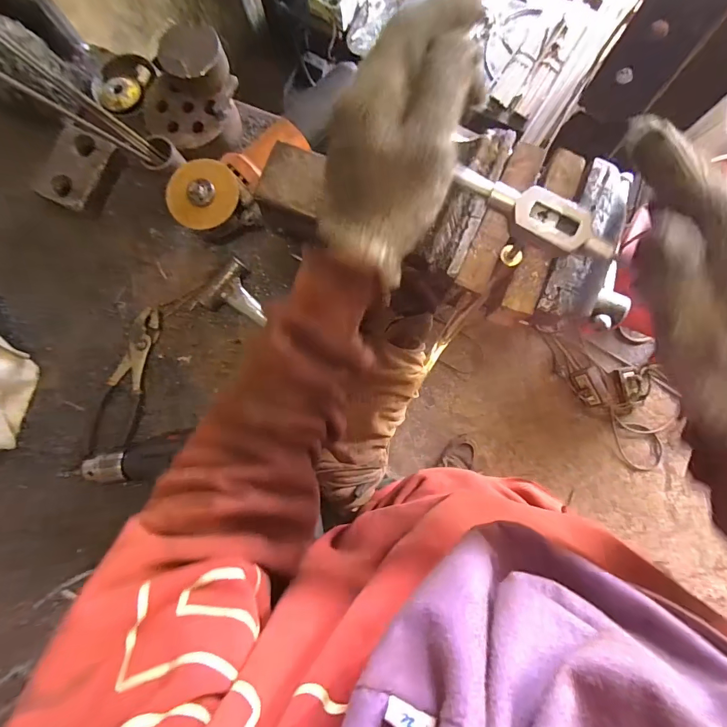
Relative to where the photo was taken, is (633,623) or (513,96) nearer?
(633,623)

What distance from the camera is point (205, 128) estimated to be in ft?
1.577

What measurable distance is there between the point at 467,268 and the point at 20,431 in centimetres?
53.9

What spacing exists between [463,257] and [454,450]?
3.299ft

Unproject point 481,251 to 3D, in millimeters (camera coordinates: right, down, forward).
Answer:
(89, -84, 296)

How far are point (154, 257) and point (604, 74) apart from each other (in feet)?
2.925

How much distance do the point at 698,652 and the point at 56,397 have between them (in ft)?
2.011

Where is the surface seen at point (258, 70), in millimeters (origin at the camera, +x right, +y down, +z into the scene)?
(-313, -868, 1171)

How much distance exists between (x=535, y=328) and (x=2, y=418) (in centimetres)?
126.7

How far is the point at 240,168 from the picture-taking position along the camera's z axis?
0.442m

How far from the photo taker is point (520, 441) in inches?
49.99

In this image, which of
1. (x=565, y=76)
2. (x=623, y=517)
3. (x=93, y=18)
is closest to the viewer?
(x=93, y=18)

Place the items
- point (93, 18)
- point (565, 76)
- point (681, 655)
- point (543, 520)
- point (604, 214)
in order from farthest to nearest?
1. point (565, 76)
2. point (93, 18)
3. point (543, 520)
4. point (604, 214)
5. point (681, 655)

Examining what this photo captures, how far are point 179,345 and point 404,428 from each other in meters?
0.892

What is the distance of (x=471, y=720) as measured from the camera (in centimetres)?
13.6

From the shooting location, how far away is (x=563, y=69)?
959 mm

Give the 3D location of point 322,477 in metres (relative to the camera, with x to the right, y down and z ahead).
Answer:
(-0.047, 0.131, 0.451)

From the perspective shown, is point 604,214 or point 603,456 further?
point 603,456

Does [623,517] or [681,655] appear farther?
[623,517]

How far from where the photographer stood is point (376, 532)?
0.391m

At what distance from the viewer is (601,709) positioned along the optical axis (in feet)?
0.487

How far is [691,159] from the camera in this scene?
20.7cm

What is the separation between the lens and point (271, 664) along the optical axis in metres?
0.205
